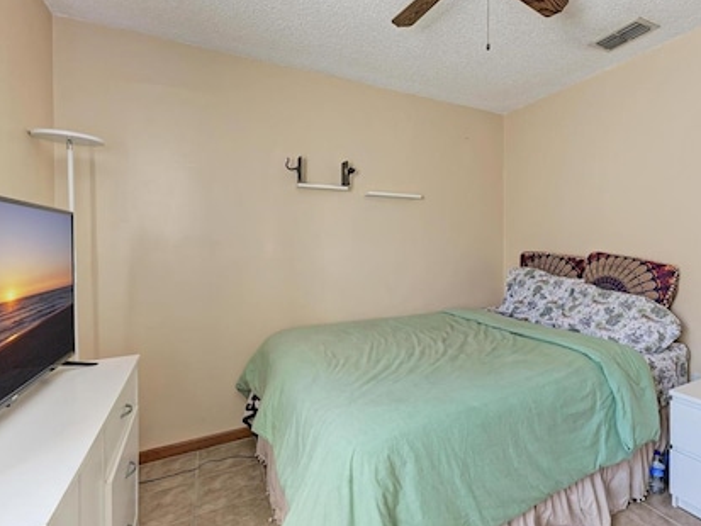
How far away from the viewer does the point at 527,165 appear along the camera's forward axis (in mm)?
3230

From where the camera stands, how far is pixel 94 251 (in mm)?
2510

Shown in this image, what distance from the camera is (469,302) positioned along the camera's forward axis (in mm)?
3501

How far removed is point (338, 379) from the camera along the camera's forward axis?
1.75 metres

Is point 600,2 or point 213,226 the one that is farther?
point 213,226

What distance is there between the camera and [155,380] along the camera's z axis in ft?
8.67

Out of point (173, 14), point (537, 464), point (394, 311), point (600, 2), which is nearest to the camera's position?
point (537, 464)

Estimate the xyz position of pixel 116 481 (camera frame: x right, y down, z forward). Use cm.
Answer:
(-74, 71, 151)

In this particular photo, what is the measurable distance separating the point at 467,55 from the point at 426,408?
2204mm

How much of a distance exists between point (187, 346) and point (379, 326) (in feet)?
3.92

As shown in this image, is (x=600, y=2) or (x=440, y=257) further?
(x=440, y=257)

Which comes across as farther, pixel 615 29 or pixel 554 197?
pixel 554 197

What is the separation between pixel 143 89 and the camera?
8.30 ft

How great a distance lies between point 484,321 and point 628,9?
6.58 feet

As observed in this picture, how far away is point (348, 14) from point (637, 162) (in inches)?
79.4

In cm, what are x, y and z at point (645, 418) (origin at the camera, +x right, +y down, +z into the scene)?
(141, 74, 167)

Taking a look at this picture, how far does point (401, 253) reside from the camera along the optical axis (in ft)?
10.6

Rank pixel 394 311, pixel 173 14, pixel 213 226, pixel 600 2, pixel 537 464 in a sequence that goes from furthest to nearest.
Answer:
pixel 394 311 → pixel 213 226 → pixel 173 14 → pixel 600 2 → pixel 537 464

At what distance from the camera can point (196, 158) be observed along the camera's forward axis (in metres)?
2.63

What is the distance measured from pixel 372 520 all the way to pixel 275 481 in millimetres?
955

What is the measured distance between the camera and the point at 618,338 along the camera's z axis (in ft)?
6.63

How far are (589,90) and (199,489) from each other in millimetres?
3551

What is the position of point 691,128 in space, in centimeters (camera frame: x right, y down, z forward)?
(201, -79, 193)
